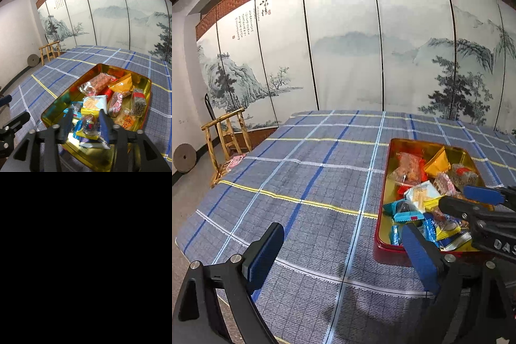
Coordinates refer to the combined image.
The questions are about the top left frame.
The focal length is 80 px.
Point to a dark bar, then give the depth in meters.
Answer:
(138,104), 0.132 meters

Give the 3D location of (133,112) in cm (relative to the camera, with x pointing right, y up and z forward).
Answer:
(9.9, -5.5, 14.4)

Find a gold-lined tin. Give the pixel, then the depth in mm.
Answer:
(149,84), 164 mm

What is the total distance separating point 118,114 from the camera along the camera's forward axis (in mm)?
151

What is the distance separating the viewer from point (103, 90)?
0.21 meters

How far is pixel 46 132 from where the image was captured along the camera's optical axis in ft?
0.22

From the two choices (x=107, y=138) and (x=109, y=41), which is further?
(x=109, y=41)

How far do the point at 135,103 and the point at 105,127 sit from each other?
98 mm

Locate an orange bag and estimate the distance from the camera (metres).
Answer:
[121,84], 0.190 metres

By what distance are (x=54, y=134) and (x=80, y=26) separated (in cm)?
142.8

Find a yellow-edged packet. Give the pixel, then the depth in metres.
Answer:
(88, 123), 0.129 metres

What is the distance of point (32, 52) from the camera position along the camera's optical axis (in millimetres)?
2337

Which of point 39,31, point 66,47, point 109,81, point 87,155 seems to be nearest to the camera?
point 87,155

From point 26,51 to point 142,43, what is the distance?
3.20m

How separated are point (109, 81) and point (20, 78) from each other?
2933mm

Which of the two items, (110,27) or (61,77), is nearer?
(61,77)

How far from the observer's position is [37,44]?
2.35m

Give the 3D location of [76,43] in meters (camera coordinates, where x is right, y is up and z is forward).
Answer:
(-0.173, 0.809, 1.371)

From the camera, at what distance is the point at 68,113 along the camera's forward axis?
4.11 inches

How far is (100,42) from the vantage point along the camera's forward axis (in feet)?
3.46

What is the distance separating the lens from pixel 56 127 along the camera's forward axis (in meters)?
0.07

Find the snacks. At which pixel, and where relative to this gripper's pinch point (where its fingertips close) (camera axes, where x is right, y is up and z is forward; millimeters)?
[102, 100], offset (37, 9, 50)
